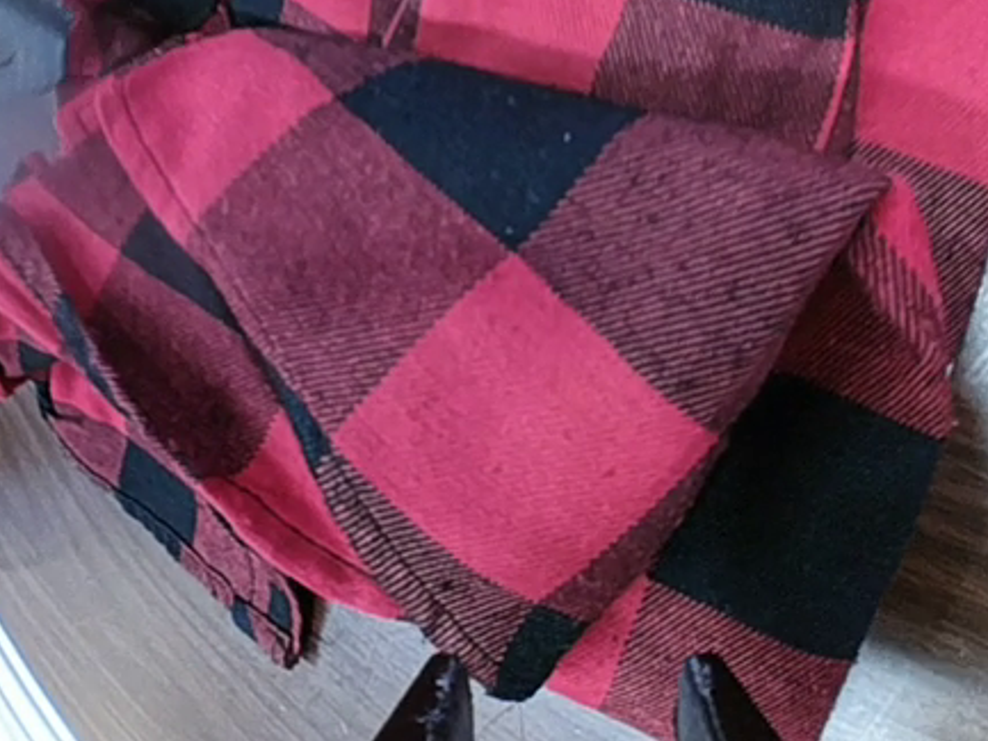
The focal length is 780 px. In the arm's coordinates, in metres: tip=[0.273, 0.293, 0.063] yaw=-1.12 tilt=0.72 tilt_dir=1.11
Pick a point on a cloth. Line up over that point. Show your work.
Cloth: at (507, 267)
Spot straight below the gripper: (663, 628)
Gap right in the image ≈ -0.010 m
Gap up in the image ≈ 0.057 m
Image right, in the arm's axes = (cos(yaw), sin(yaw)) = (cos(-1.12), sin(-1.12)) = (0.436, -0.900)
Image up, in the arm's axes = (-sin(yaw), cos(yaw)) = (0.900, 0.436)
Move = gap right × image right + gap up × image up = -0.010 × (0.436, -0.900) + 0.057 × (0.900, 0.436) = (0.047, 0.034) m
Target = tip + move = (0.273, 0.293) + (0.047, 0.034) = (0.320, 0.327) m
Distance to move = √(0.047² + 0.034²) = 0.058 m
Lined up already (within 0.02 m)? 0.058 ≥ 0.02, so no
